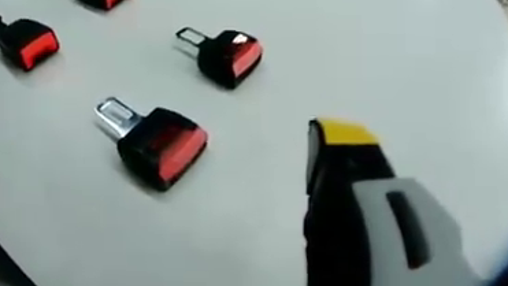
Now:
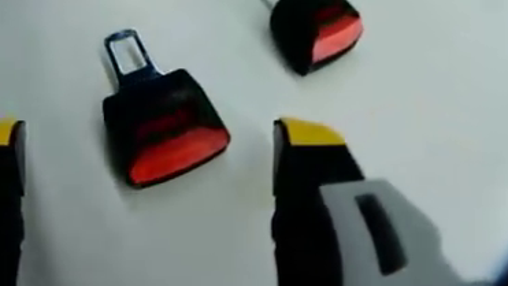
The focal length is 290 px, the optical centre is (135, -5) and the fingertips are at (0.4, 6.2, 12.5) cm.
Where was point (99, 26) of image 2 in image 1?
[81, 106]
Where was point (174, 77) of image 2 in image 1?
[156, 112]
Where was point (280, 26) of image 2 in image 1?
[205, 66]
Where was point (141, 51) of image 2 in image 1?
[124, 108]
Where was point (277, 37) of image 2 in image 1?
[206, 73]
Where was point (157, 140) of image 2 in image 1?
[164, 148]
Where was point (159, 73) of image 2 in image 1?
[143, 115]
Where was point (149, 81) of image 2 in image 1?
[141, 120]
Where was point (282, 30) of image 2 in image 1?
[208, 68]
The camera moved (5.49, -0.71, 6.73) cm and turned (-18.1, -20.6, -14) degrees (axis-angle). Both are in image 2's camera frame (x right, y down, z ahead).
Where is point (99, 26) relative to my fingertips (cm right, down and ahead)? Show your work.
Same point in image 1: (81, 106)
Lens distortion: too large to triangulate
Depth ~ 19.3 cm
Right of the camera = (x - centre x) * depth / focal length = (99 - 135) * 19.3 / 290 = -2.4 cm
Down from the camera = (y - centre y) * depth / focal length = (26 - (-5)) * 19.3 / 290 = 2.1 cm
Offset = (right, down, depth) - fingertips = (-2.4, 2.1, 19.3) - (0.4, 6.2, 12.5) = (-2.8, -4.1, 6.8) cm
Between the fingers? no
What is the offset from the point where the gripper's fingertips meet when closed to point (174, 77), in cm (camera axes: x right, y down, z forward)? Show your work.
Same point in image 1: (156, 112)
Lens distortion: small
Without the rotation = (156, 112) rotated by (18.1, 20.6, 14) degrees = (243, 34)
Parallax in x = 243 - 174 = 69 px
Pixels from centre = 243 - 135 = 108 px
Depth = (focal length * move right - pixels from centre * move ahead) / parallax = (290 * 5.49 - 108 * 6.73) / 69 = (1592.1 - 726.84) / 69 = 865.26 / 69 = 12.5 cm
Right of the camera ~ 1.7 cm
Down from the camera ~ 3.7 cm
Offset = (right, down, depth) - fingertips = (1.7, 3.7, 12.5) - (0.4, 6.2, 12.5) = (1.3, -2.5, 0.0) cm
Between the fingers? no
